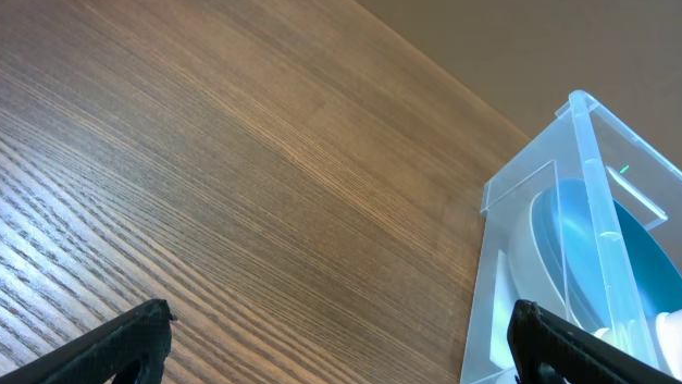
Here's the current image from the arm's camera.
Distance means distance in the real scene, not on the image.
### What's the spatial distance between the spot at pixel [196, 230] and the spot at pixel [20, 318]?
Around 9 cm

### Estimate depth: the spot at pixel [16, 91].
Around 22 cm

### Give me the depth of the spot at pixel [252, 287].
Around 22 cm

